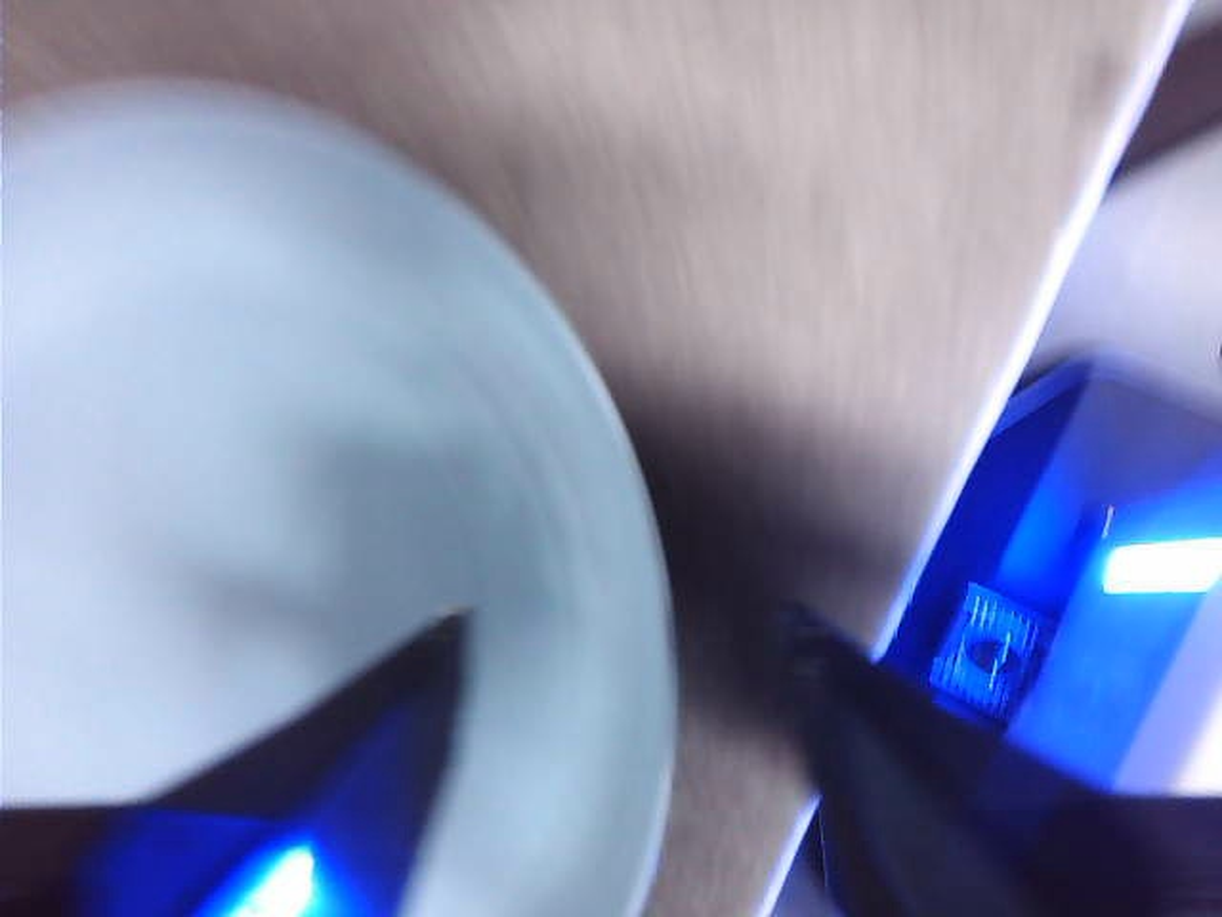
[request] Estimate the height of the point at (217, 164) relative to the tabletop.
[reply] Its height is 16 millimeters.
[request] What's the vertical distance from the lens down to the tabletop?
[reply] The camera is at 167 millimeters.
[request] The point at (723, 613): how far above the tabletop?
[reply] It's 0 millimeters up.
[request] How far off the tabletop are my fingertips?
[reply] The drop is 36 millimeters.
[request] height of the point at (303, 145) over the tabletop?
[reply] It's 18 millimeters up.
